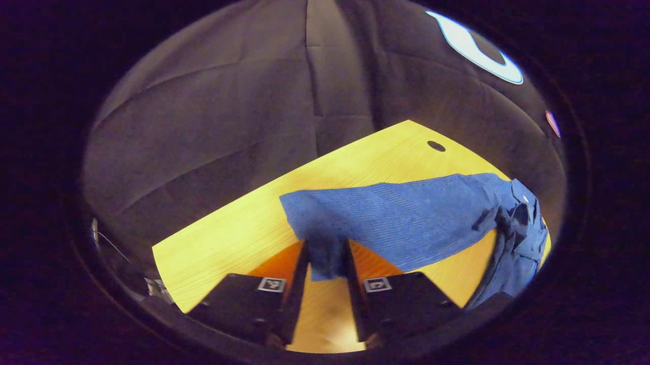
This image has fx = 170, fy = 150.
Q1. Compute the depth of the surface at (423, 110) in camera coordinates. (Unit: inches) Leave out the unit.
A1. 16.0

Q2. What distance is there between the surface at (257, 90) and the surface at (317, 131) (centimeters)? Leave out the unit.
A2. 30.8

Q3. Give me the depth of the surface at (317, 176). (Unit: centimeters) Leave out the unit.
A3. 25.7

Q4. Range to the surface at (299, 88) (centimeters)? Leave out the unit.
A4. 48.7

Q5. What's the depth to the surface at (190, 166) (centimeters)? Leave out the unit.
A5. 44.1

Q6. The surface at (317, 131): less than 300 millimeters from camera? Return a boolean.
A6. false

